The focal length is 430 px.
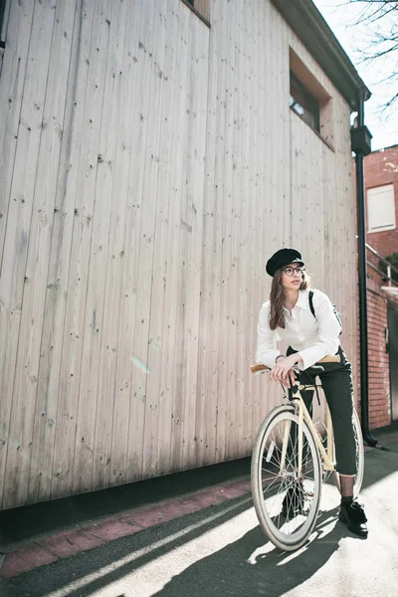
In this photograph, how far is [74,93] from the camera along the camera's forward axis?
3.03 metres

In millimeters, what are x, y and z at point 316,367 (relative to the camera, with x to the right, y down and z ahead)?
(759, 445, 2738)

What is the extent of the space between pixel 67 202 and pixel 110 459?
5.93ft

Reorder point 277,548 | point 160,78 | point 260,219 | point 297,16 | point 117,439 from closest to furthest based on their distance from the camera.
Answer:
1. point 277,548
2. point 117,439
3. point 160,78
4. point 260,219
5. point 297,16

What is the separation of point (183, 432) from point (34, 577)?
5.88ft

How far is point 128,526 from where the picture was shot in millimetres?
2662

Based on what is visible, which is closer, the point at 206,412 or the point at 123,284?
the point at 123,284

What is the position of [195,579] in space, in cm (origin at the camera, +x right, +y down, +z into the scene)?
(-2, 136, 206)

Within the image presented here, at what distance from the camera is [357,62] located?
20.9 feet

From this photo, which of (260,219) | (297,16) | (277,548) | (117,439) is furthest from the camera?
(297,16)

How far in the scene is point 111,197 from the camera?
10.5ft

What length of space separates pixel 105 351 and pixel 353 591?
6.58ft

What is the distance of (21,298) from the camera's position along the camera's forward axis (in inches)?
101

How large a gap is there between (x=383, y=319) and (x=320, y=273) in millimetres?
3235

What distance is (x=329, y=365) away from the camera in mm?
2885

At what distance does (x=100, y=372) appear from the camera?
9.82ft

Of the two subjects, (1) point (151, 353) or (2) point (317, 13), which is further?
(2) point (317, 13)

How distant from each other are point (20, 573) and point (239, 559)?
1101 millimetres

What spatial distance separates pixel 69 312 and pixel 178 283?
1149mm

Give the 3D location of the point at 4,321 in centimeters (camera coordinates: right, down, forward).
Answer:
(-113, 14, 248)

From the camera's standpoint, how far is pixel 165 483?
339cm

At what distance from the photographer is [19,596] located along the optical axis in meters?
1.78

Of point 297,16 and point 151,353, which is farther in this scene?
point 297,16
